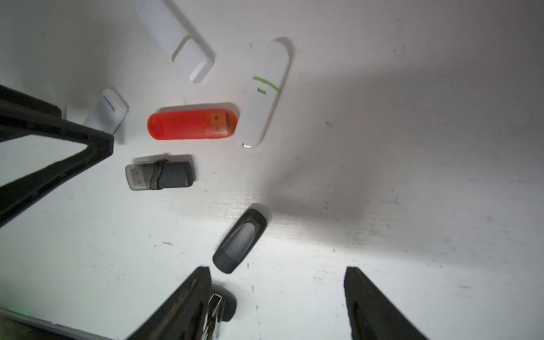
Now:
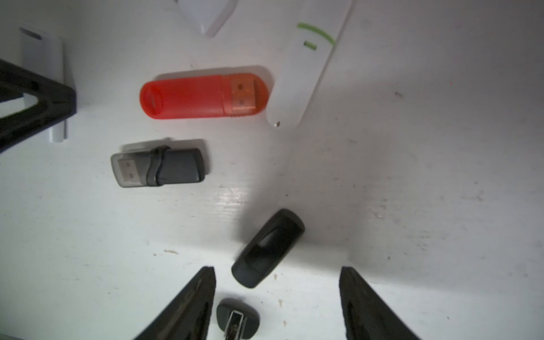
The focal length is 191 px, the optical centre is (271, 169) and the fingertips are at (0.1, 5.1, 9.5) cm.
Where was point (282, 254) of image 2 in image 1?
[251, 246]
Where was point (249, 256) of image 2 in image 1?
[226, 248]
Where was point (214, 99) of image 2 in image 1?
[198, 126]
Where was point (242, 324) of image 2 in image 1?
[221, 305]
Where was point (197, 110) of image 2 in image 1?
[186, 134]
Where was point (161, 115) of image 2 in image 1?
[162, 137]
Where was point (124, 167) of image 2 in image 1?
[134, 175]
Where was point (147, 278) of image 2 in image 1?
[148, 266]
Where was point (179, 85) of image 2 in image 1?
[174, 116]
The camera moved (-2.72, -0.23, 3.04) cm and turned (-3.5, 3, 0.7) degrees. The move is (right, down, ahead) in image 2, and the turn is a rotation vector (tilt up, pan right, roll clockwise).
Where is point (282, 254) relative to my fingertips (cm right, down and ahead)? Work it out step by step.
Match in image 1: (251, 246)
Lens distortion: small
With the camera's turn undone = (251, 246) rotated by (3.5, -3, -0.7) degrees = (242, 233)
Parallax in x = 242 - 282 = -40 px
Pixels from centre = 242 - 271 = -29 px
Depth = (focal length * move right - pixels from centre * move ahead) / parallax = (191 * (-2.72) - (-29) * 3.04) / (-40) = (-519.52 - (-88.16)) / (-40) = -431.36 / (-40) = 10.8 cm
Right of the camera: about 0.6 cm
Down from the camera: about 4.5 cm
Offset = (right, down, depth) - fingertips = (0.6, 4.5, 10.8) - (0.1, 5.1, 9.5) = (0.5, -0.6, 1.3) cm
Between the fingers? maybe
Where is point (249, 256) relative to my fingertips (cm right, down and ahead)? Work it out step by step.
Match in image 1: (226, 248)
Lens distortion: small
With the camera's turn undone = (226, 248) rotated by (3.5, -3, -0.7) degrees = (217, 236)
Parallax in x = 217 - 249 = -32 px
Pixels from centre = 217 - 271 = -54 px
Depth = (focal length * move right - pixels from centre * move ahead) / parallax = (191 * (-2.72) - (-54) * 3.04) / (-32) = (-519.52 - (-164.16)) / (-32) = -355.36 / (-32) = 11.1 cm
Right of the camera: about -1.3 cm
Down from the camera: about 4.7 cm
Offset = (right, down, depth) - fingertips = (-1.3, 4.7, 11.1) - (0.1, 5.1, 9.5) = (-1.4, -0.4, 1.6) cm
Between the fingers? no
